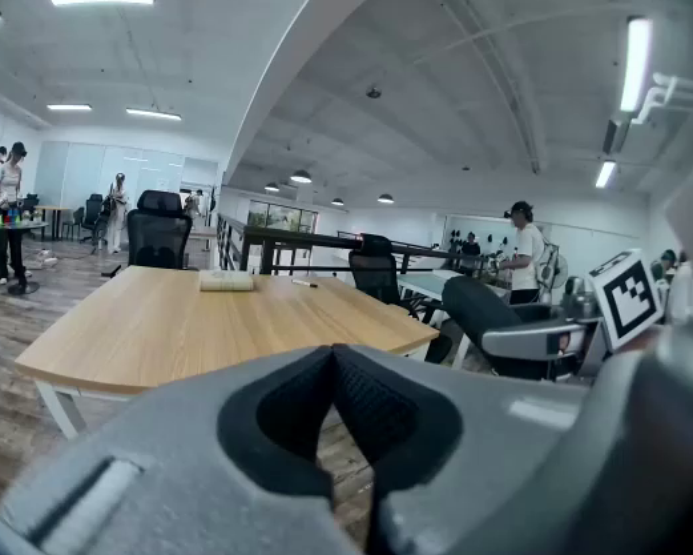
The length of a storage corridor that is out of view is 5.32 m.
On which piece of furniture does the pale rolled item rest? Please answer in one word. Table
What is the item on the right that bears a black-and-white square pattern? It is a fiducial marker mounted on a piece of equipment.
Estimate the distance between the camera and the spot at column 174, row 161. ~3.22 m
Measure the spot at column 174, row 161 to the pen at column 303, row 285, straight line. ~5.08 m
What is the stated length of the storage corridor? 5.32 m
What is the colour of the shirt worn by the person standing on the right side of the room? White
